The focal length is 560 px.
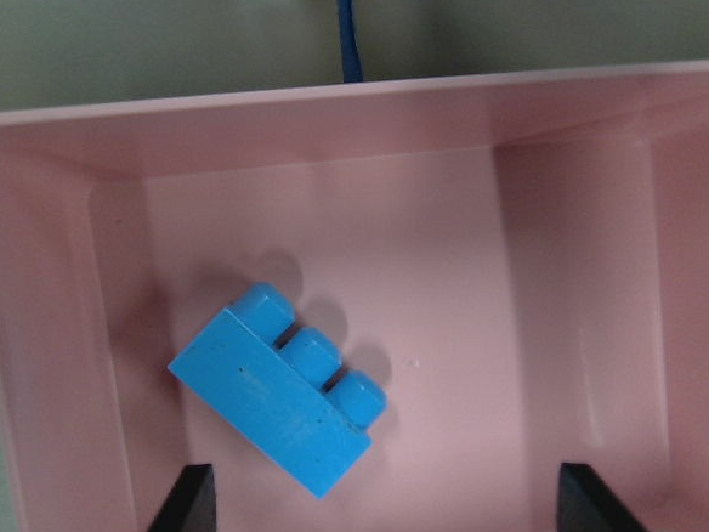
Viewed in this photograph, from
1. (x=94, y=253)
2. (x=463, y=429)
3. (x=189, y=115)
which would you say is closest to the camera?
(x=189, y=115)

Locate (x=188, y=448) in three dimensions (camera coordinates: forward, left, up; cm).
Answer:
(28.6, 8.5, -9.3)

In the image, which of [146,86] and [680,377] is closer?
[146,86]

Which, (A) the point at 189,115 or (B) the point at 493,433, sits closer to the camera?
(A) the point at 189,115

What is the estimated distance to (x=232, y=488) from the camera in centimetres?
29.1

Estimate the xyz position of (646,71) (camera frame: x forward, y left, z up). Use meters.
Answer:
(0.202, -0.104, 0.069)

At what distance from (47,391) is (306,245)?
0.441 feet

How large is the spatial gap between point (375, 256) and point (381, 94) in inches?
4.66

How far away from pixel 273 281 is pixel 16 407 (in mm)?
133

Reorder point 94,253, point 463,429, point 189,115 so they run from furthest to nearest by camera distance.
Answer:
point 463,429, point 94,253, point 189,115

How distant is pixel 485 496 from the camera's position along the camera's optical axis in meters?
0.314

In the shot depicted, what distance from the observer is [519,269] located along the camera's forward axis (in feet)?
1.010

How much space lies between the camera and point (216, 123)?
0.199 metres

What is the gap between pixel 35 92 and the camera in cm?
26.7

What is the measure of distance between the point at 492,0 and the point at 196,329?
231mm

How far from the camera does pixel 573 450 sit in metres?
0.320

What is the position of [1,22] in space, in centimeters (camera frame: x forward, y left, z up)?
(26.2, 16.6, 11.5)

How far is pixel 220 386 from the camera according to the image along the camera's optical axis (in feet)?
0.836

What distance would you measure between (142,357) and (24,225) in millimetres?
97

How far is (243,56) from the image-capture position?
0.920 ft

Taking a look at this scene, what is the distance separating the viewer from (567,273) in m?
0.313

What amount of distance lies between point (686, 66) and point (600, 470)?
22.5 centimetres
